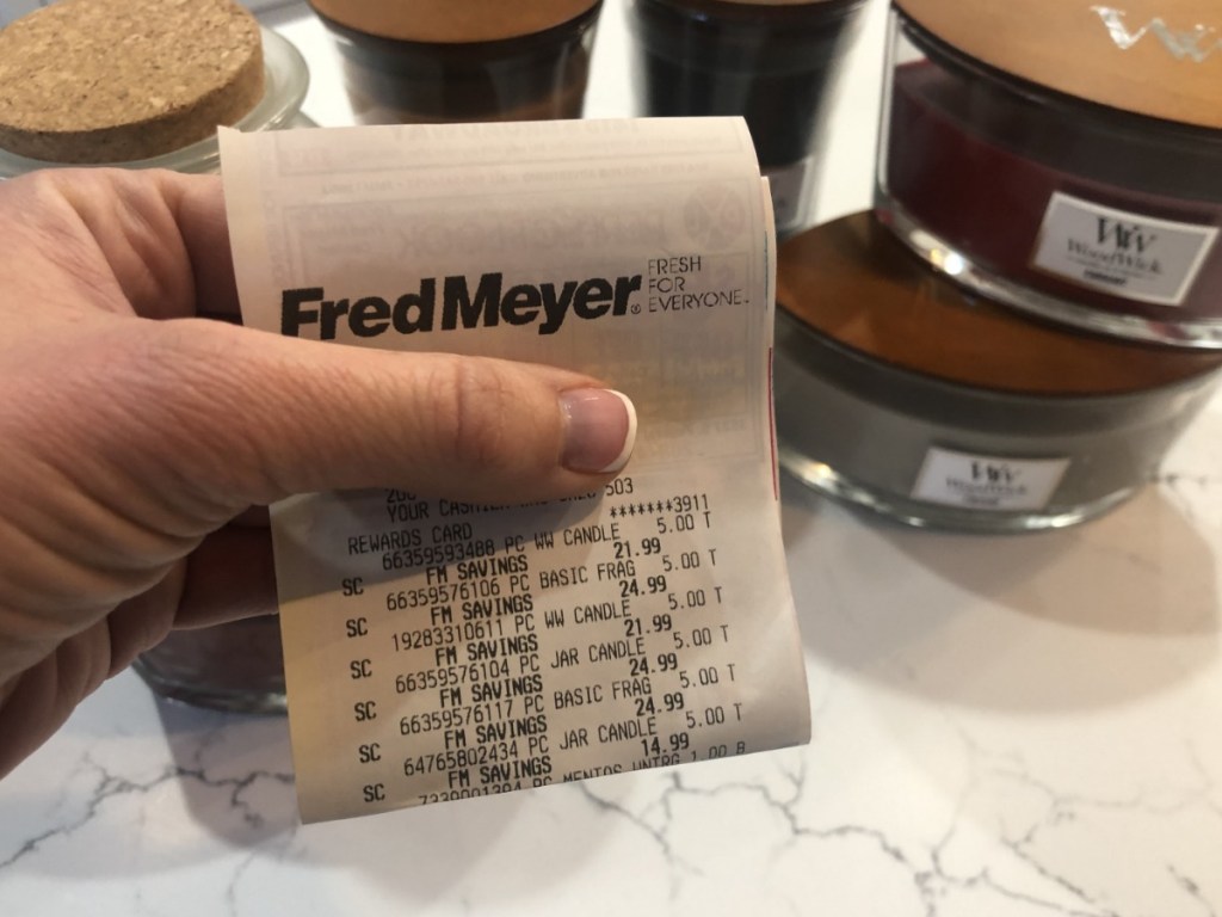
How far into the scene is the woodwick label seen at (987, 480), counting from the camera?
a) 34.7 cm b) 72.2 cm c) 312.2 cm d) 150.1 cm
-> a
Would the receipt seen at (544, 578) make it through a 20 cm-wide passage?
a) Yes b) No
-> a
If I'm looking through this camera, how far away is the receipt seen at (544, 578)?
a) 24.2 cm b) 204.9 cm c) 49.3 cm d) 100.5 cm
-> a
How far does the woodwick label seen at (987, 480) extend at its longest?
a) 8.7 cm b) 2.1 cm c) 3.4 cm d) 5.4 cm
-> c
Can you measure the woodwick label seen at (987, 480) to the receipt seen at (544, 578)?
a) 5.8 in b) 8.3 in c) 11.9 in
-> a
